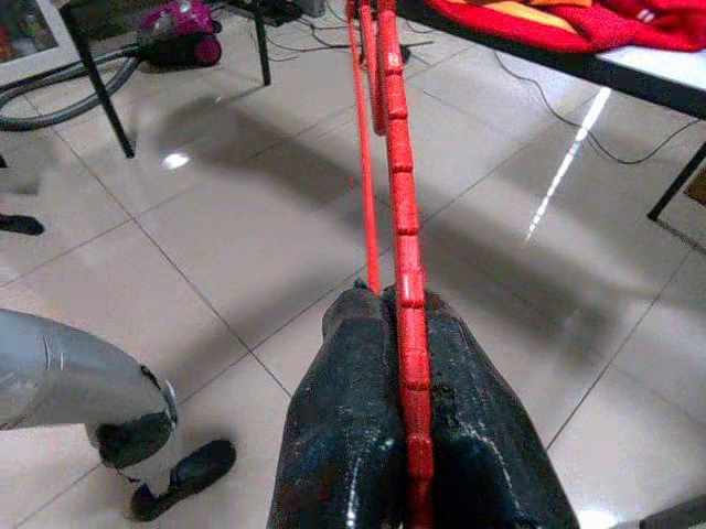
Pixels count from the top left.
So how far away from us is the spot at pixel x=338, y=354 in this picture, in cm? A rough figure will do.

7 centimetres

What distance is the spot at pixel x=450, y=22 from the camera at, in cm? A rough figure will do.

43 centimetres

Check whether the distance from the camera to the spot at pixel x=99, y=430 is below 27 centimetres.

nope

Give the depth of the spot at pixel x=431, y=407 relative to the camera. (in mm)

61 millimetres

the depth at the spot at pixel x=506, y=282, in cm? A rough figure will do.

106 centimetres

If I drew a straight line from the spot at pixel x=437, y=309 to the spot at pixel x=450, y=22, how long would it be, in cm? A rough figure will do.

43 centimetres

